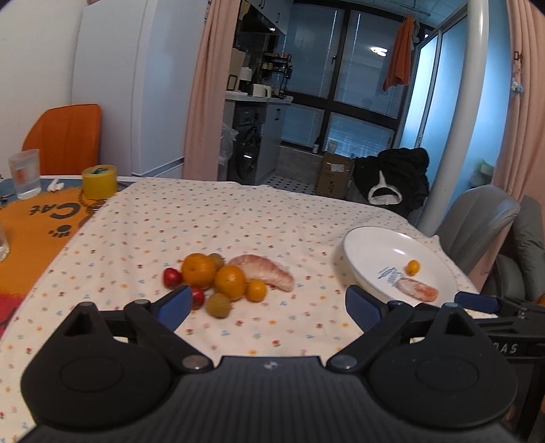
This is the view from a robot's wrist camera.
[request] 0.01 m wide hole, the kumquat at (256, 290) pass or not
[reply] No.
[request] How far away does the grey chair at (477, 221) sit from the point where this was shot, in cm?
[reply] 90.5 cm.
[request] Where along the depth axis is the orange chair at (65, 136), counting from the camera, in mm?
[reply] The camera is 773 mm from the orange chair at (65, 136).
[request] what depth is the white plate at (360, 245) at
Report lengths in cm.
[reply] Approximately 40.2 cm.
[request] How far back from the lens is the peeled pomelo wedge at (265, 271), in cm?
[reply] The camera is 31.8 cm from the peeled pomelo wedge at (265, 271).
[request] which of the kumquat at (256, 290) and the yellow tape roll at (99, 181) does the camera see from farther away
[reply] The yellow tape roll is the farther one.
